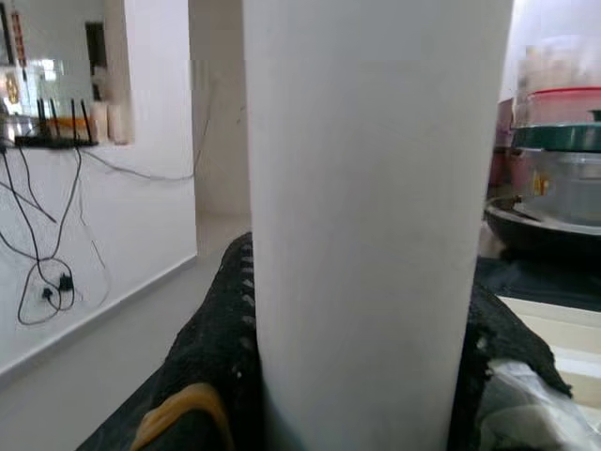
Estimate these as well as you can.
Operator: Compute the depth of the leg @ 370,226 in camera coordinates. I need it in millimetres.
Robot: 54
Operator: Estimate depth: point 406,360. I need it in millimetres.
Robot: 55
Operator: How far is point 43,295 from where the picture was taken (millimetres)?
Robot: 1235
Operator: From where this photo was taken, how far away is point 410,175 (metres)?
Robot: 0.055
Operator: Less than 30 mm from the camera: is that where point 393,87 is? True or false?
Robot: false
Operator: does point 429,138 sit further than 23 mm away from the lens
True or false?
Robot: true
